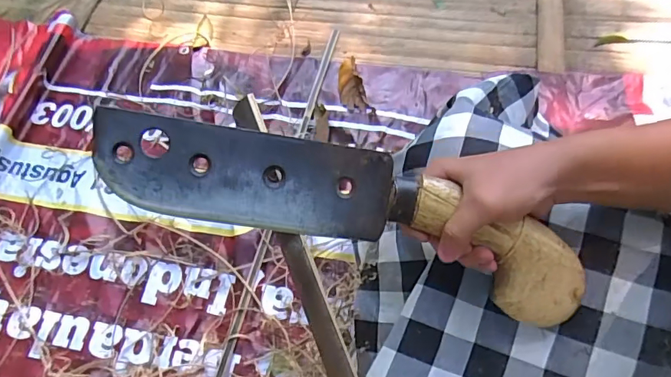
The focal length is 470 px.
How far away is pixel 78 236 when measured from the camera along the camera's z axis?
2.189 ft

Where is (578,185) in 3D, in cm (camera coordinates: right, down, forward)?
(18.0, -0.2, 34.8)

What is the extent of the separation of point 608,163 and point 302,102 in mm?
500

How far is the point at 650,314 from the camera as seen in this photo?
370 mm

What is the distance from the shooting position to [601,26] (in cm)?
77.2

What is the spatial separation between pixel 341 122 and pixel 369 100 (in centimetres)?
5.7

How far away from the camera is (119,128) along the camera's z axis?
0.325m

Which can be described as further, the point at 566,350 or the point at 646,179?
the point at 566,350

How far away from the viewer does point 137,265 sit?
0.638 m

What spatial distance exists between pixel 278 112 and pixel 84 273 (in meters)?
0.367

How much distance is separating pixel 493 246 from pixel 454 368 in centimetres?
11.2

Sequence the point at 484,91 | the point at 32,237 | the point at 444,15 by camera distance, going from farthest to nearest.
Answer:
the point at 444,15
the point at 32,237
the point at 484,91

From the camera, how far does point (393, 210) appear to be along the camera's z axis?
13.60 inches

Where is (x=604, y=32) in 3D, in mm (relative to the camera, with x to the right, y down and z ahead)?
(439, -255, 766)

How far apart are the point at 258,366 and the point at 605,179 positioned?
0.428 m

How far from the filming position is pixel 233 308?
59.2cm

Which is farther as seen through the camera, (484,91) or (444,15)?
(444,15)

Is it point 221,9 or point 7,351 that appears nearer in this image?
point 7,351

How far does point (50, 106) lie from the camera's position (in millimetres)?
798

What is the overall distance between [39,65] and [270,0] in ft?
1.372

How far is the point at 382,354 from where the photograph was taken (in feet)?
1.282

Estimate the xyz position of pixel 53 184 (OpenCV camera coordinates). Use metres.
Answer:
(-0.435, -0.006, 0.725)

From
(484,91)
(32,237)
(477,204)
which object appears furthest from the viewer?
(32,237)
